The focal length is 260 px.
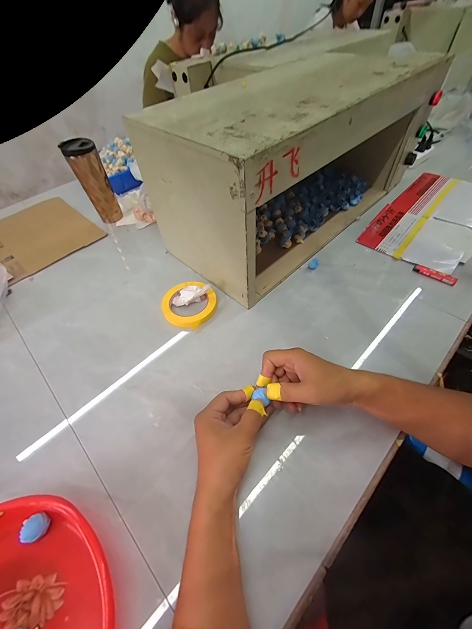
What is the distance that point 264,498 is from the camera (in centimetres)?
33.7

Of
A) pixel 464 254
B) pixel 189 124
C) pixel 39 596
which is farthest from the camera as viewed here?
pixel 464 254

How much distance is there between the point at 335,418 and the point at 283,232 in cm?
42.9

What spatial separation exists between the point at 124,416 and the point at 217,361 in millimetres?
170

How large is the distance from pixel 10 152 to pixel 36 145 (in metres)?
0.145

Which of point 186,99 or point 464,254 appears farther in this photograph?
point 464,254

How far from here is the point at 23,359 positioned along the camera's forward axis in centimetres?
49.1

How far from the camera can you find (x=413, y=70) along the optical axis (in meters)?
0.487

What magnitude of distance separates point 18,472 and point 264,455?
348 mm

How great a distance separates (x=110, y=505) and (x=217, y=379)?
0.217 meters

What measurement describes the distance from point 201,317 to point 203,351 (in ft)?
0.219

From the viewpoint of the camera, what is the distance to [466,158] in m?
0.971

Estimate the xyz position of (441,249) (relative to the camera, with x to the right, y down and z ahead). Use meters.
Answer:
(0.448, -0.143, 0.571)

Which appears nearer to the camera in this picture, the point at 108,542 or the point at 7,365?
the point at 108,542

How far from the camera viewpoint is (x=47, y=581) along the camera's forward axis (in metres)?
0.294

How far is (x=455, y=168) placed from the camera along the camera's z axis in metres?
1.034

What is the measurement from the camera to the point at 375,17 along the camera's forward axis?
1000 millimetres

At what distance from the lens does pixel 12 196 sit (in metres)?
1.623

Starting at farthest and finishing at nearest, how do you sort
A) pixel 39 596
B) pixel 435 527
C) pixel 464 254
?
pixel 464 254
pixel 435 527
pixel 39 596

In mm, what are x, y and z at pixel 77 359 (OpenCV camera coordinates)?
(-290, 83, 478)

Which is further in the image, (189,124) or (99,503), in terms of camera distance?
(189,124)

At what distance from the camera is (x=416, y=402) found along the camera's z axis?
33.2 centimetres

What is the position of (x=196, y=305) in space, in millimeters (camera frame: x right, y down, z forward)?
(-82, -18, 536)
